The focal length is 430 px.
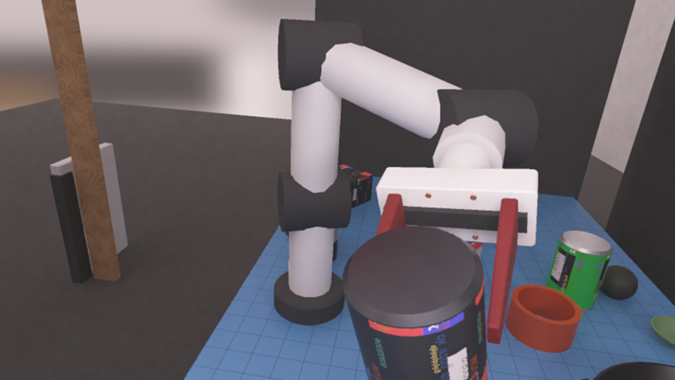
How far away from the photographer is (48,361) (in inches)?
60.40

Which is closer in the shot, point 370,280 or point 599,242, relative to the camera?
point 370,280

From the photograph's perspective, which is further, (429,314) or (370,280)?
(370,280)

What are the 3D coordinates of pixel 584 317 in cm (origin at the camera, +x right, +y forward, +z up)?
(38.3, 66.3, -19.7)

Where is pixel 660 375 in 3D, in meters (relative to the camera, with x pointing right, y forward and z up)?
(0.387, 0.511, -0.222)

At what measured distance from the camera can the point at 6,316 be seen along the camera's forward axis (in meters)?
1.74

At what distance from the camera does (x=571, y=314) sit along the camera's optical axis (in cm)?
61.0

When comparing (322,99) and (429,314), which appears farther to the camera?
(322,99)

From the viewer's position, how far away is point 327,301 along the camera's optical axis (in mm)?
607

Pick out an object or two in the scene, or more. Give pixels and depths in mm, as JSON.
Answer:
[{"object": "can", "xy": [418, 305], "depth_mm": 201}, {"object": "ball", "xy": [619, 283], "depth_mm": 682}]

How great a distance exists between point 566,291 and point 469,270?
0.55m

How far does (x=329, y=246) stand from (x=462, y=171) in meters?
0.29

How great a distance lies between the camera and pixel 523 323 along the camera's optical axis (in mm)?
594

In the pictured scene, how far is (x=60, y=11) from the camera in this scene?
1552 millimetres

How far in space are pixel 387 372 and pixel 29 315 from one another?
2.04 m

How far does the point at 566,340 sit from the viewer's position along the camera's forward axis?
0.58 meters

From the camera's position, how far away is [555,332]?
1.881ft

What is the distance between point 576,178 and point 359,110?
592mm
